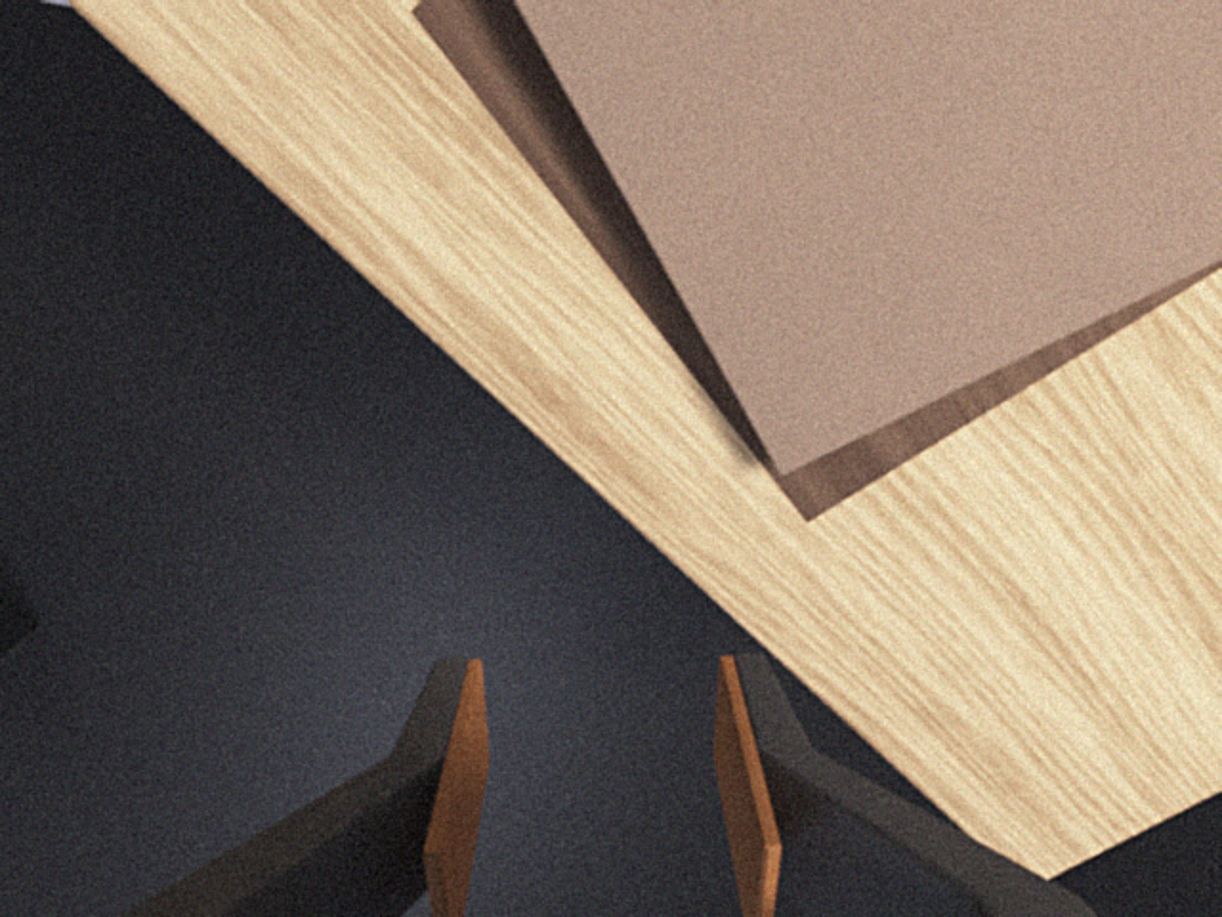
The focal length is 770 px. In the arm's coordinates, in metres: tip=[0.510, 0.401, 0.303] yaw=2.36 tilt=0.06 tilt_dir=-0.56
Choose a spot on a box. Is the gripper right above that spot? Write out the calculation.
Box: at (898, 180)
Where the gripper would land: (632, 299)
Gap right in the picture ≈ 0.091 m
Gap up in the picture ≈ 0.047 m
Picture right, in the arm's axes = (cos(yaw), sin(yaw)) = (cos(2.36), sin(2.36)) = (-0.710, 0.704)
Picture up, in the arm's axes = (-sin(yaw), cos(yaw)) = (-0.704, -0.710)
Move = gap right × picture right + gap up × picture up = 0.091 × (-0.710, 0.704) + 0.047 × (-0.704, -0.710) = (-0.098, 0.031) m
Goal = tip + move = (0.510, 0.401) + (-0.098, 0.031) = (0.412, 0.432) m
Length of the move = √((-0.098)² + 0.031²) = 0.103 m
Lined up (within 0.02 m)? 0.103 ≥ 0.02, so no
